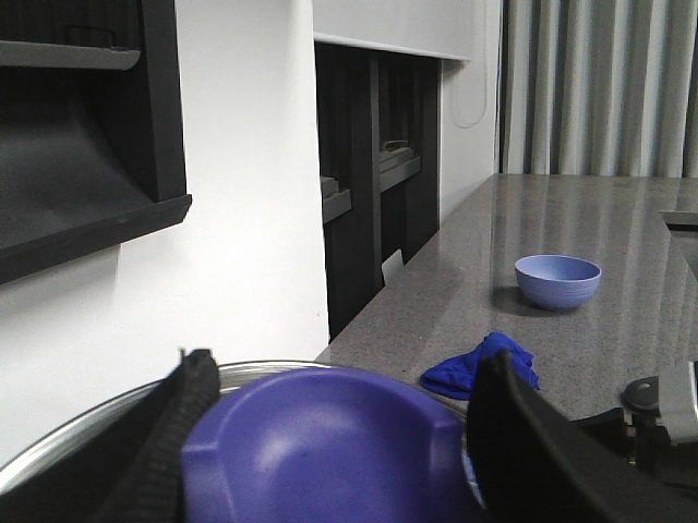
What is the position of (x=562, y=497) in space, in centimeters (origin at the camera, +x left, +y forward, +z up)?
(-2.9, 7.5, -3.6)

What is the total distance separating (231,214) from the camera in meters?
0.60

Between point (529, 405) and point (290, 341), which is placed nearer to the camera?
point (529, 405)

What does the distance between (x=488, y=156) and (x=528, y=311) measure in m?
1.79

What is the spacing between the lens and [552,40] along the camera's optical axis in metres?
2.47

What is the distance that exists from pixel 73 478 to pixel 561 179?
101.29 inches

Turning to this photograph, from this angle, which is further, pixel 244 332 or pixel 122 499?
pixel 244 332

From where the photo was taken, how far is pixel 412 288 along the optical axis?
3.708 feet

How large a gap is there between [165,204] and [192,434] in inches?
13.16

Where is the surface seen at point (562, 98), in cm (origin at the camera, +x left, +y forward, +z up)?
(-99.3, 252.9, 65.9)

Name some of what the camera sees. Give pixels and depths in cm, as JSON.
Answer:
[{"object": "crumpled blue cloth", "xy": [460, 371], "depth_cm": 76.4}, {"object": "purple lid knob", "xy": [327, 446], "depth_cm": 10.9}, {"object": "blue bowl", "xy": [556, 280], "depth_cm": 94.0}]

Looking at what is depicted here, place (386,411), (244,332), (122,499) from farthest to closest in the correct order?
(244,332)
(386,411)
(122,499)

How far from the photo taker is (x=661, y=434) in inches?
16.64

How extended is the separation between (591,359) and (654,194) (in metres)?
1.49

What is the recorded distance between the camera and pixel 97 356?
442 mm

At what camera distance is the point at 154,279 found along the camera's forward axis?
496mm

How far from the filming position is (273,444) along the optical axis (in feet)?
0.35

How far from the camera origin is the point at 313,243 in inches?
31.85
